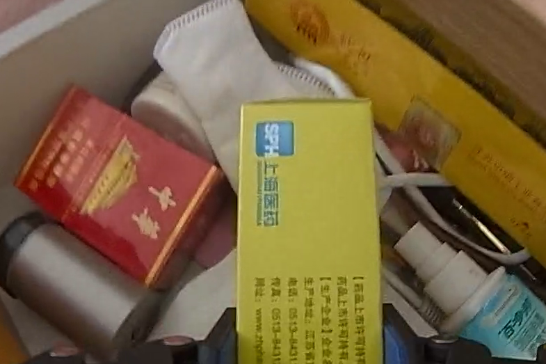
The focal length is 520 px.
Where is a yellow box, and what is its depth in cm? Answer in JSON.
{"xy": [307, 234], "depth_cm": 13.2}
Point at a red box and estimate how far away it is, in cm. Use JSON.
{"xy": [122, 187], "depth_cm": 20.2}
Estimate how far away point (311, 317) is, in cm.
12.6
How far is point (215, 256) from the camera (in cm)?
21.0
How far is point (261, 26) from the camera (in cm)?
23.6
